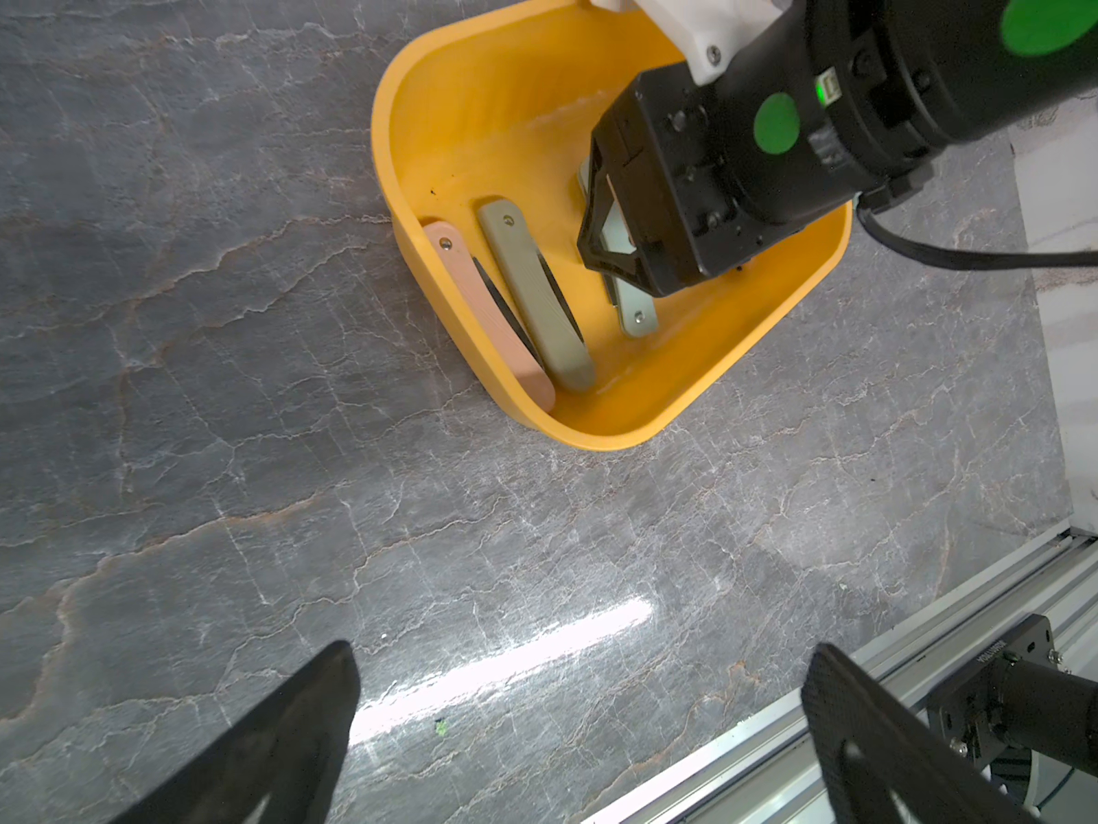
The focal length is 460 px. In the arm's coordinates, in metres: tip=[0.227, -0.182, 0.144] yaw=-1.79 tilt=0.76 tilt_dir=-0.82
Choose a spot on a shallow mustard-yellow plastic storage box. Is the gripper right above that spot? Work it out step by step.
Shallow mustard-yellow plastic storage box: at (497, 93)
Spot straight below the gripper: (434, 559)
Error right in the image ~ 0.012 m
Error up in the image ~ 0.198 m
Image right, in the arm's axes = (cos(yaw), sin(yaw)) = (cos(-1.79), sin(-1.79)) = (-0.217, -0.976)
Image up, in the arm's axes = (-sin(yaw), cos(yaw)) = (0.976, -0.217)
Move = error right * image right + error up * image up = 0.012 * (-0.217, -0.976) + 0.198 * (0.976, -0.217) = (0.191, -0.055) m
Goal = tip + move = (0.227, -0.182) + (0.191, -0.055) = (0.418, -0.237) m
Length of the move = sqrt(0.191**2 + (-0.055)**2) = 0.199 m
Lined up (within 0.02 m)? 0.199 >= 0.02, so no
